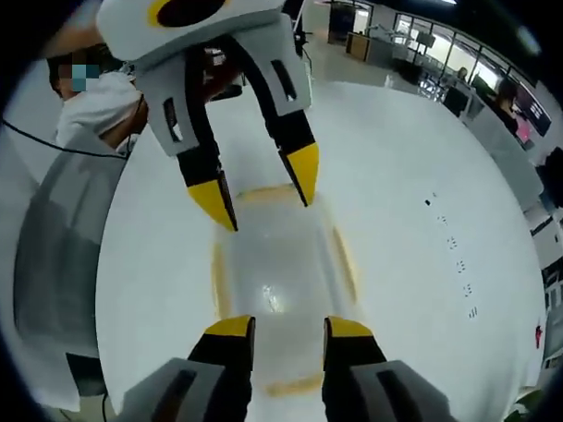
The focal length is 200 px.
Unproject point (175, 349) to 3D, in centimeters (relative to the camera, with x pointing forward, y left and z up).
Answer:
(16.2, 12.8, -16.2)

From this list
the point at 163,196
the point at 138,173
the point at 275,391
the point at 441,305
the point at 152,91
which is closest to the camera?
the point at 152,91

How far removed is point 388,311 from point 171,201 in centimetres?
34.4

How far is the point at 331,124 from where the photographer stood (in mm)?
372

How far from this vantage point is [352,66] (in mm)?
2883

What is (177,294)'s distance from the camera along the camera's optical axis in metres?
0.200

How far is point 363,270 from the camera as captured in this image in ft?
0.703

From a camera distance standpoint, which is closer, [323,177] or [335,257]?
[335,257]

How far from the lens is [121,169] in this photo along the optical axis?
1.117ft

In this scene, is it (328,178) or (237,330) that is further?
(328,178)

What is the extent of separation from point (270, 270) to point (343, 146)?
0.833 ft

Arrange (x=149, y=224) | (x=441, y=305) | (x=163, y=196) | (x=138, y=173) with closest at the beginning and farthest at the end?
(x=441, y=305), (x=149, y=224), (x=163, y=196), (x=138, y=173)

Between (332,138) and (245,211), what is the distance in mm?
219

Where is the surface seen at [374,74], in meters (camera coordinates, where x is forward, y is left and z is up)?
(2.787, -1.785, 2.715)

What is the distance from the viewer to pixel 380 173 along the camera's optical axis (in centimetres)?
29.9

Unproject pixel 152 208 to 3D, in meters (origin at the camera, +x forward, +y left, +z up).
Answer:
(0.269, 0.212, 0.008)

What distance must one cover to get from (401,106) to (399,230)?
1.571 ft

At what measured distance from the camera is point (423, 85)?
2.937 metres

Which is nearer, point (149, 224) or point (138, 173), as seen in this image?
point (149, 224)

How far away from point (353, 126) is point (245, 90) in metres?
0.322

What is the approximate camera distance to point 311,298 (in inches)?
7.84

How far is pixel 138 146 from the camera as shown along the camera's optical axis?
0.376 m

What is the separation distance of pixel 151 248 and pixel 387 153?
0.438 meters
